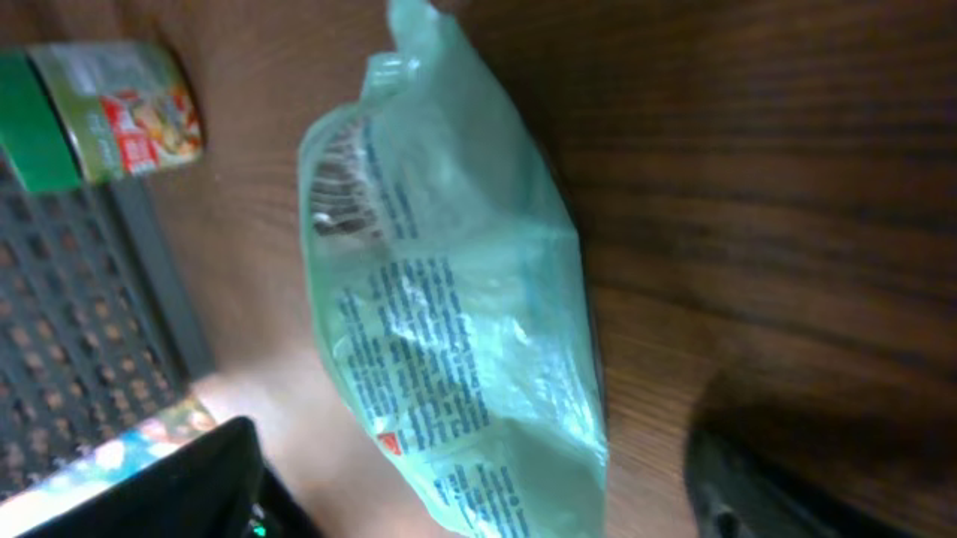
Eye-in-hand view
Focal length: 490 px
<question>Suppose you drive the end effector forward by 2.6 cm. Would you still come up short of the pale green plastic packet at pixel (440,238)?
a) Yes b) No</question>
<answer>b) No</answer>
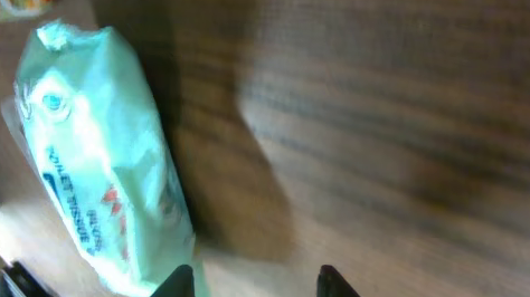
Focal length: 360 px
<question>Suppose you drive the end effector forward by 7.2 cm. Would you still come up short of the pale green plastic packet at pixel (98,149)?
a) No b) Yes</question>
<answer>a) No</answer>
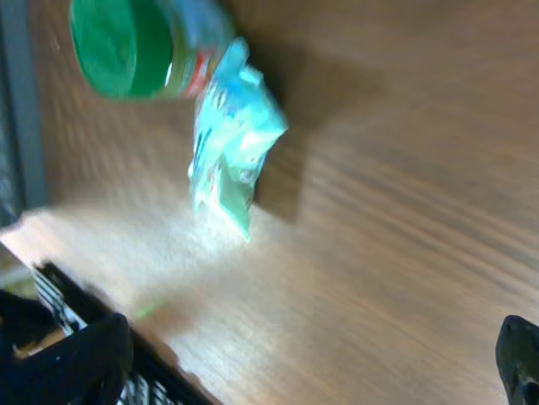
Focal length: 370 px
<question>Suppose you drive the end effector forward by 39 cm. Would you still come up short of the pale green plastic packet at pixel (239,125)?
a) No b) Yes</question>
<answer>a) No</answer>
